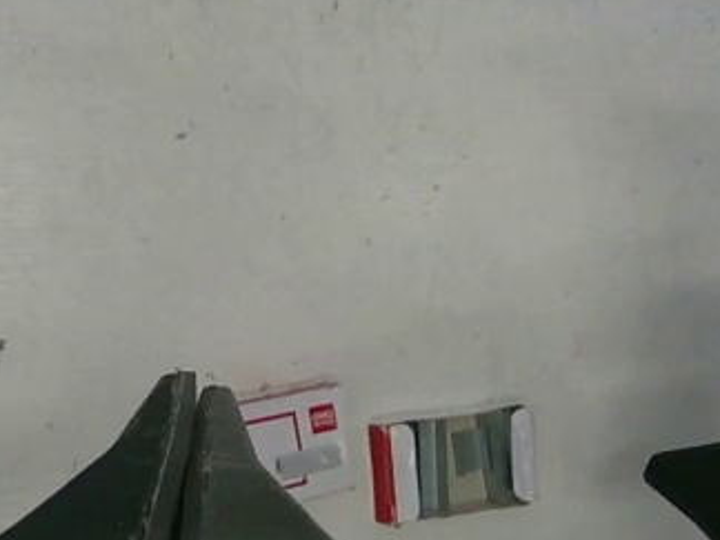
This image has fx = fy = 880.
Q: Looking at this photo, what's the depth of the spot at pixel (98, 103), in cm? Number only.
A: 29.5
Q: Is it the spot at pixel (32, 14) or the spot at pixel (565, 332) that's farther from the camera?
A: spot at pixel (565, 332)
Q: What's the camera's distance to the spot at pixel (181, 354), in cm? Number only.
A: 30.3
